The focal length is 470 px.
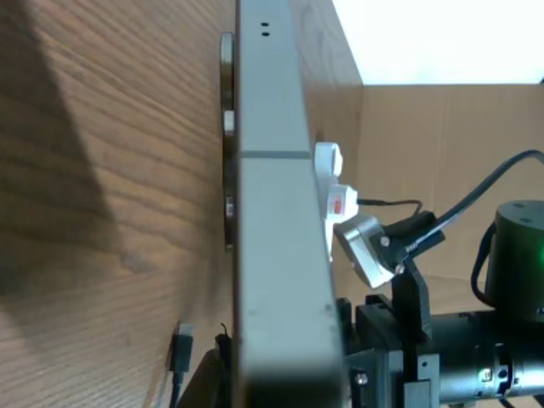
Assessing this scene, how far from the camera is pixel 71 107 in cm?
19.4

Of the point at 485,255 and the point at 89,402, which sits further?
the point at 485,255

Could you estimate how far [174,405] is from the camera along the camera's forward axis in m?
0.07

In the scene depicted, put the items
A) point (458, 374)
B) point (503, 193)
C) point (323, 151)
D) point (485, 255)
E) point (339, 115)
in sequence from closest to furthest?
point (458, 374) → point (485, 255) → point (323, 151) → point (339, 115) → point (503, 193)

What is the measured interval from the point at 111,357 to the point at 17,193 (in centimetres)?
10.2

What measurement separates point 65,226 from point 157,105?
9.1cm

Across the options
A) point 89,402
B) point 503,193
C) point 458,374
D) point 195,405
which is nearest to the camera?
point 195,405

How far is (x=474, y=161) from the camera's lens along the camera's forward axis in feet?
3.15

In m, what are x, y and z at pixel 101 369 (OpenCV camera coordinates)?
(-0.083, 0.081, 0.225)

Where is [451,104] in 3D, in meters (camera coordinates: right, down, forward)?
(0.379, -0.211, 0.985)

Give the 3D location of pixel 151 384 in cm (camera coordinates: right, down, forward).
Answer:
(-7.0, 10.5, 27.1)

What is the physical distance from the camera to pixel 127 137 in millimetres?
232

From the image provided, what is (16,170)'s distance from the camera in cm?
16.9

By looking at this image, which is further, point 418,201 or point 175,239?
point 418,201

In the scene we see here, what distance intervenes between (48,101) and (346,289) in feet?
2.46

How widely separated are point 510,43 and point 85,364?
2.622ft

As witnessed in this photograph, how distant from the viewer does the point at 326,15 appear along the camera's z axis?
644 millimetres

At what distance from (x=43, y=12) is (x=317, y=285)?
0.17 meters

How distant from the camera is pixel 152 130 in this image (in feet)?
0.83

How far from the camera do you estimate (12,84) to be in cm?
16.5

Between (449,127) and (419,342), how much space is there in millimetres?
816

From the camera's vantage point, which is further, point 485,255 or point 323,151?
point 323,151

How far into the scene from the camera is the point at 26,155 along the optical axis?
6.84 inches
